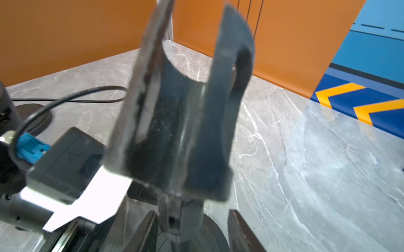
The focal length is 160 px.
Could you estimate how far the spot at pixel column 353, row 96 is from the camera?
39.1 cm.
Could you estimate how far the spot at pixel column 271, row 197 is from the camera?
23.9 cm.
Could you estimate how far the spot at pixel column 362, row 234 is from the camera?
21.3 cm.
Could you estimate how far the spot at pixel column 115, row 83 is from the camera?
43.1 cm.
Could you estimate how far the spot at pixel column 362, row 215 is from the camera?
22.9 cm.
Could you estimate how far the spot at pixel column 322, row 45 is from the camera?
38.9 cm.
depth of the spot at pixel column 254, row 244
6.9 cm.
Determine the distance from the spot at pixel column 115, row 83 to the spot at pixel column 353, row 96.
59.5 cm.
